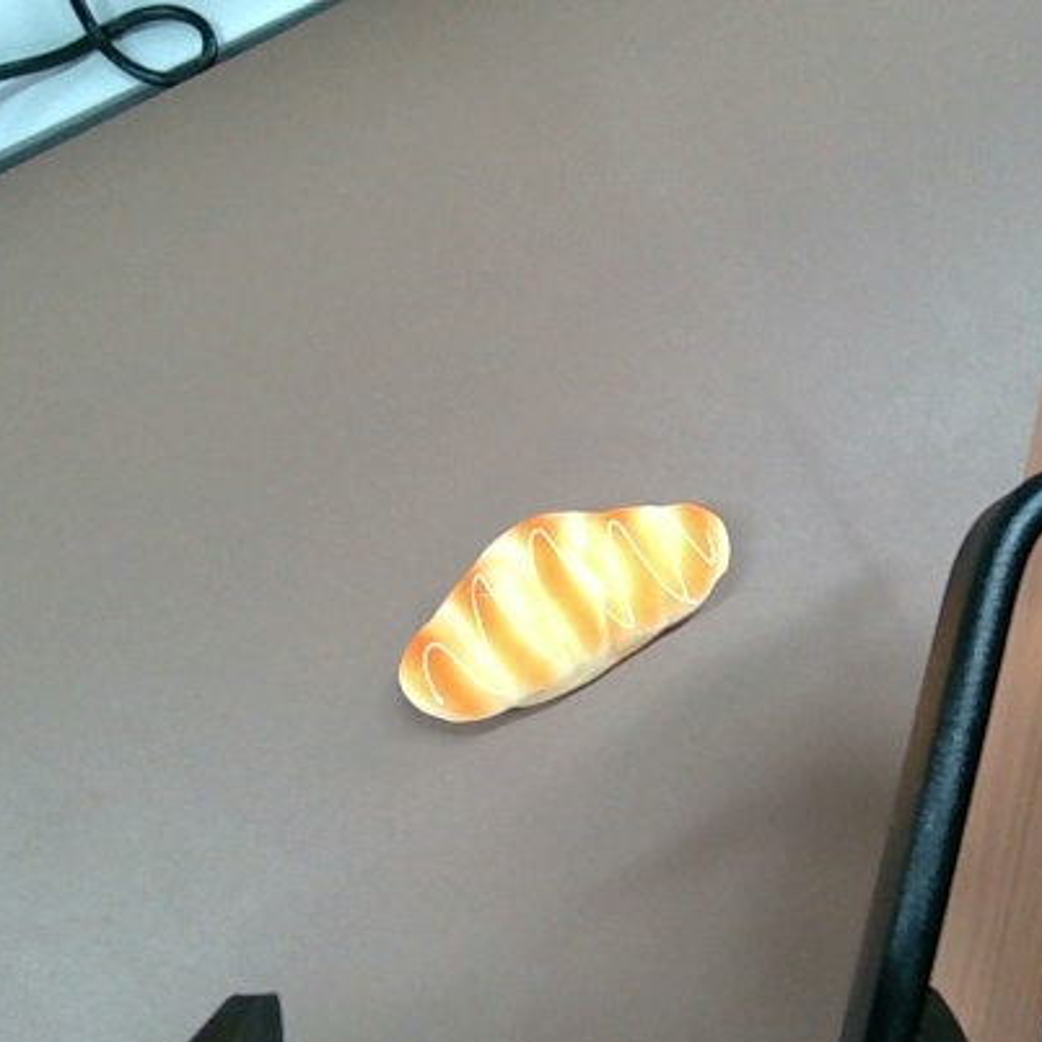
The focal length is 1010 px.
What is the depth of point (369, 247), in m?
0.41
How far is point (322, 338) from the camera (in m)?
0.41
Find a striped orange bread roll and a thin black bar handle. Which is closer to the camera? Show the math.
Striped orange bread roll: pixel (563, 610), depth ≈ 36.7 cm
Thin black bar handle: pixel (931, 804), depth ≈ 13.3 cm
Compare the depths: 13.3 < 36.7
Answer: thin black bar handle
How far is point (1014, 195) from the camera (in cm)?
41.5
